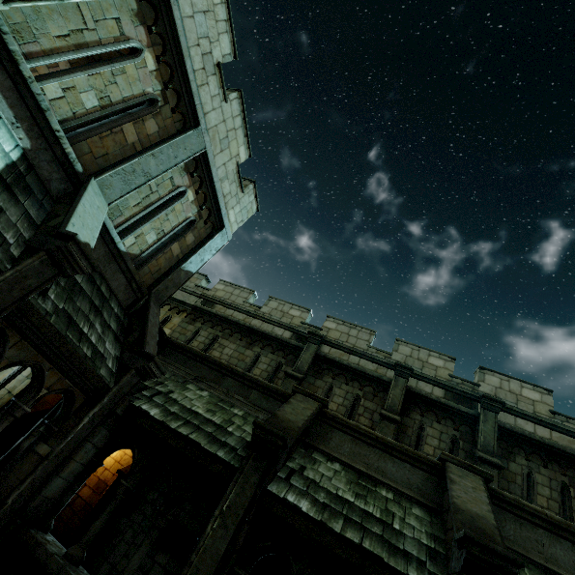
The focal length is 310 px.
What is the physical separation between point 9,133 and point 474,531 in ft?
31.2

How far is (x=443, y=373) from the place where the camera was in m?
11.5

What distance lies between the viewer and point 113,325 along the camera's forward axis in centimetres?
696

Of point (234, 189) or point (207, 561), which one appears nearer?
point (207, 561)

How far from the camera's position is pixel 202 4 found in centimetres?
723

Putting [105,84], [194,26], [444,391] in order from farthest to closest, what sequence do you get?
[444,391], [194,26], [105,84]

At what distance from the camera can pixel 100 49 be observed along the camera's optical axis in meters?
5.72

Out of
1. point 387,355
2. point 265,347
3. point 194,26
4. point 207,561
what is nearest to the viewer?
point 207,561

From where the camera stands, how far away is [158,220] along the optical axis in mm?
8141

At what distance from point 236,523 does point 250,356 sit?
802cm

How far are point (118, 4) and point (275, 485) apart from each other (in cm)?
953

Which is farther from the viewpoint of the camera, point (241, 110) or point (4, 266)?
point (241, 110)

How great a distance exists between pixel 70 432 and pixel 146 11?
8.56 metres

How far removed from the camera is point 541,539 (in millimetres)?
5820

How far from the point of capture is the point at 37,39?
492 cm

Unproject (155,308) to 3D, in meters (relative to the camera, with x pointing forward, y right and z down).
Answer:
(8.22, -3.55, 0.58)

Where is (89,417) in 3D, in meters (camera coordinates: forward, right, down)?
(5.99, -3.87, 2.55)

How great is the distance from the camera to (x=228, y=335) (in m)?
13.7

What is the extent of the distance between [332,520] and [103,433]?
187 inches

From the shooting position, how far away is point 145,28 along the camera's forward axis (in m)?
6.41

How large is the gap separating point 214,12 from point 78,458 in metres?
10.5

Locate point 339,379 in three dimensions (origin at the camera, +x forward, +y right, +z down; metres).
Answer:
(11.85, 1.98, 3.51)

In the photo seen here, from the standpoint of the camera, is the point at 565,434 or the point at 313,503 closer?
the point at 313,503
